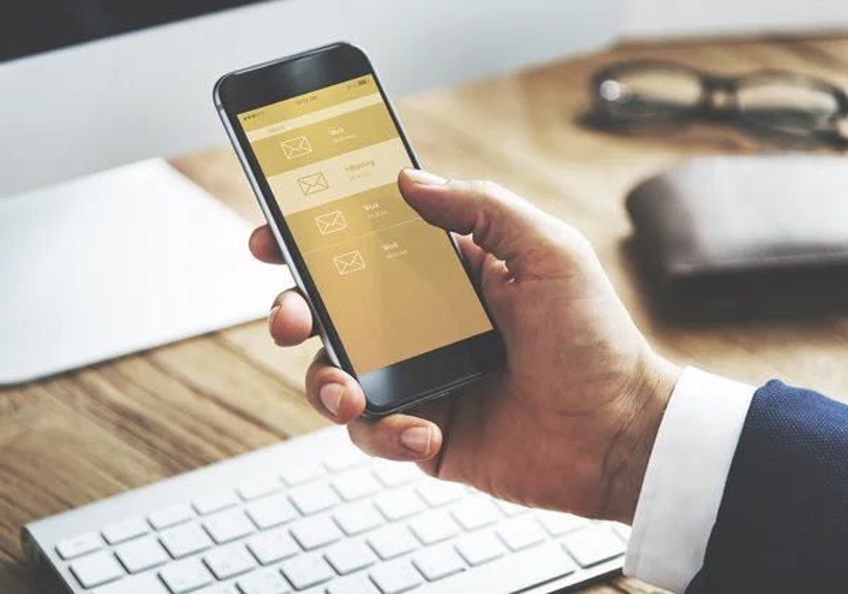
* **Euclidean pixel 424,64–the smartphone located at 358,228:** 139 mm.
* **camera-to-smartphone located at 358,228 distance:** 610 mm.
* **pixel 173,334 camera depth:** 692 mm.
